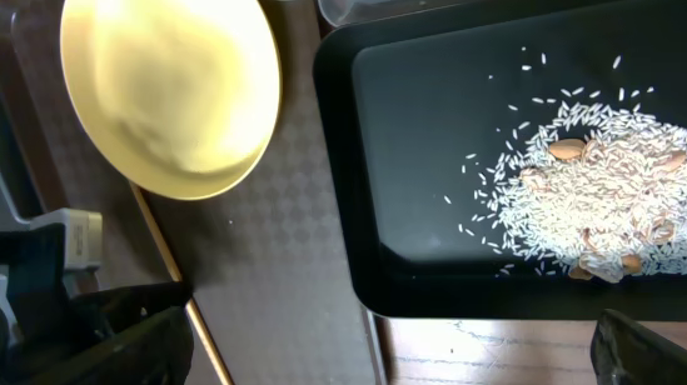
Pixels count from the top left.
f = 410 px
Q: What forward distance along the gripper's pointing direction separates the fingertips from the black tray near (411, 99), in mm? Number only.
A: 198
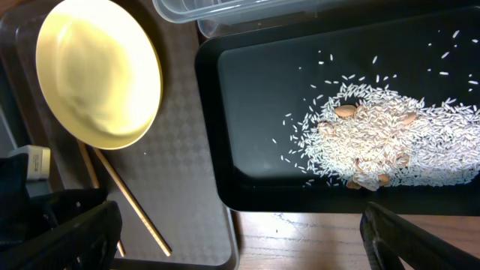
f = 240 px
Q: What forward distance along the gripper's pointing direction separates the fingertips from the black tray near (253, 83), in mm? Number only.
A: 198
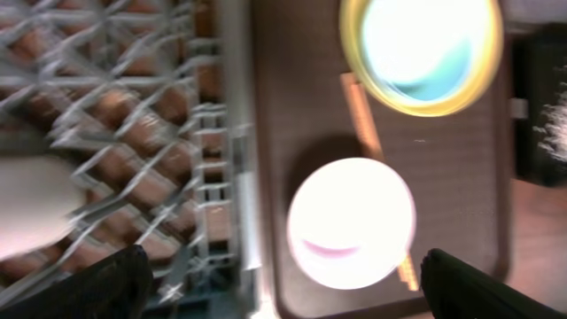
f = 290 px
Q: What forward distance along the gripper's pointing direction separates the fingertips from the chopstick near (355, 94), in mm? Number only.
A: 233
